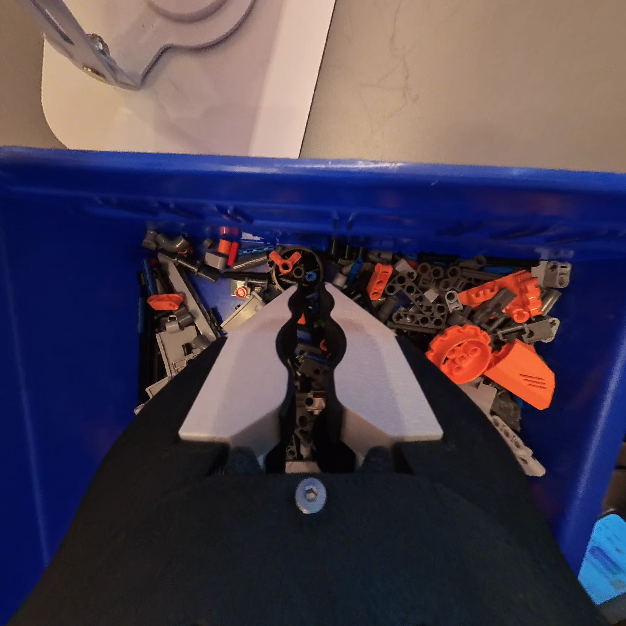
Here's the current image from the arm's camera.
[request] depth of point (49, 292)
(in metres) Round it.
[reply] 0.13 m or so.
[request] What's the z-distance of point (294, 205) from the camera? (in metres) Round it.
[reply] It's 0.10 m away.
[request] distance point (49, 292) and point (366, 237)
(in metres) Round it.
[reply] 0.16 m or so.
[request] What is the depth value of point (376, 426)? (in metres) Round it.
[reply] Maybe 0.06 m.
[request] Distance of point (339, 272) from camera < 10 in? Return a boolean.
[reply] true
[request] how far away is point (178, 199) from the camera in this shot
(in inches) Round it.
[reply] Maybe 4 in.
